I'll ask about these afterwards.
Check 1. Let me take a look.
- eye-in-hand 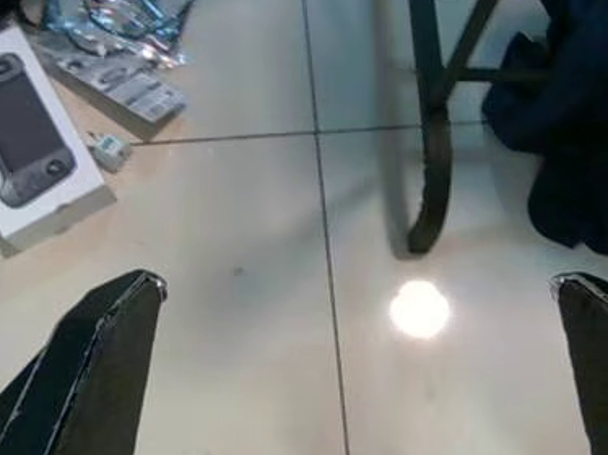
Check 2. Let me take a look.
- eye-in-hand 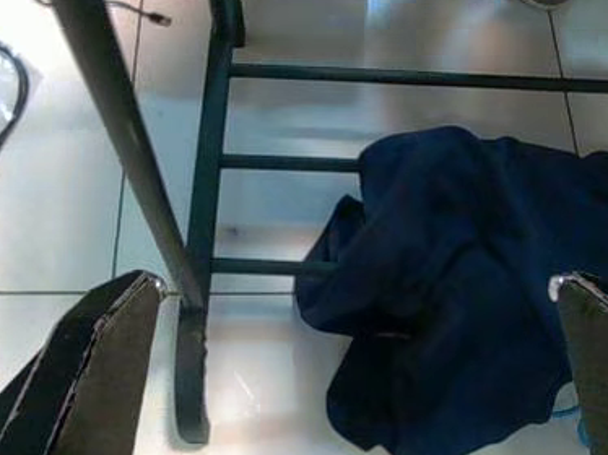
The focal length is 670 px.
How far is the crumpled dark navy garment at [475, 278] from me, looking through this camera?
64.4 cm.
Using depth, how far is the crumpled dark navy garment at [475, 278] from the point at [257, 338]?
25.1 cm.
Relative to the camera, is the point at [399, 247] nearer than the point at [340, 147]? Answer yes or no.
Yes.
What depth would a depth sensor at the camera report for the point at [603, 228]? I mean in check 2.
63.9 cm.
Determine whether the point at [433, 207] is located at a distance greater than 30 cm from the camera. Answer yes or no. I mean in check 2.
Yes.
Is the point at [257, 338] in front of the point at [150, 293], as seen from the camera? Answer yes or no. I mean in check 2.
No.
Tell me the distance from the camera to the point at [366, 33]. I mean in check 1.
86.2 cm.
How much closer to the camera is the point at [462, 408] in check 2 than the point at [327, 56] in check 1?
18.2 cm.
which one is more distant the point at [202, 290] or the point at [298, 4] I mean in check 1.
The point at [298, 4].
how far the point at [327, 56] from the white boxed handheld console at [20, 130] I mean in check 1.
37.9 cm.
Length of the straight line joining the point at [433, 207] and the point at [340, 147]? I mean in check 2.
21.1 cm.
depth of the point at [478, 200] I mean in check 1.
79.2 cm.
